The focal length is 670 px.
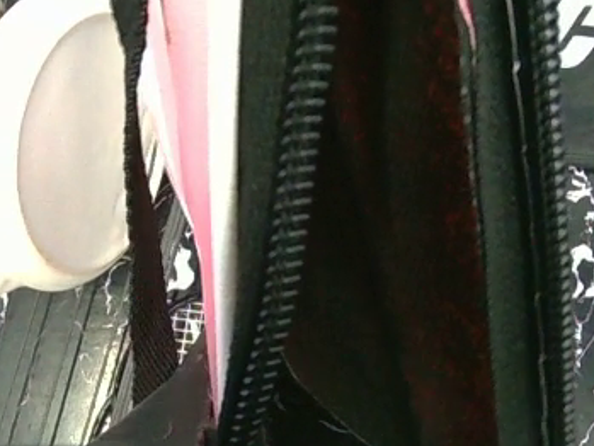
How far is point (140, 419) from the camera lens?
0.086 m

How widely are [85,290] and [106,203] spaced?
95 mm

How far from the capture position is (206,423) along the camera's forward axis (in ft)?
0.285

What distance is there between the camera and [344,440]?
0.082 metres

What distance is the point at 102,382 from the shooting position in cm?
47.3

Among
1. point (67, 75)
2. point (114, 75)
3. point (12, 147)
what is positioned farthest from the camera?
point (114, 75)

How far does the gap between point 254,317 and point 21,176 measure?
287 millimetres

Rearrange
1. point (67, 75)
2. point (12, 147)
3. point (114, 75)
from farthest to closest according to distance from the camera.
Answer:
point (114, 75) > point (67, 75) > point (12, 147)

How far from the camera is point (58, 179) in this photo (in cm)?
36.9

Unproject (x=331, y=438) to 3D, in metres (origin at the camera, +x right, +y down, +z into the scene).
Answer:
(0.004, 0.027, 0.082)

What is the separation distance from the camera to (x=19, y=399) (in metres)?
0.466

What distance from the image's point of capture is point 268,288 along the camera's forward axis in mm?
84

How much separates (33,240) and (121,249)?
9.4 centimetres

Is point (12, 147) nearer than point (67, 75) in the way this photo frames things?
Yes

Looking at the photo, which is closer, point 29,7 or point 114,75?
point 29,7

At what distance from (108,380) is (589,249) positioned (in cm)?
37.5

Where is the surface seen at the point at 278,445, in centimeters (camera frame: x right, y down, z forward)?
(-0.2, 2.7, 7.9)

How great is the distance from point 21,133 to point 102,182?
89 millimetres

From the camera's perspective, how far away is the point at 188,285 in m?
0.491

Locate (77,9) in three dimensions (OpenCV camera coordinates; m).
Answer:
(-0.118, -0.115, 0.353)

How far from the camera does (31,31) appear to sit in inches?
13.08

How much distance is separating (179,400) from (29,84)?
0.915 ft
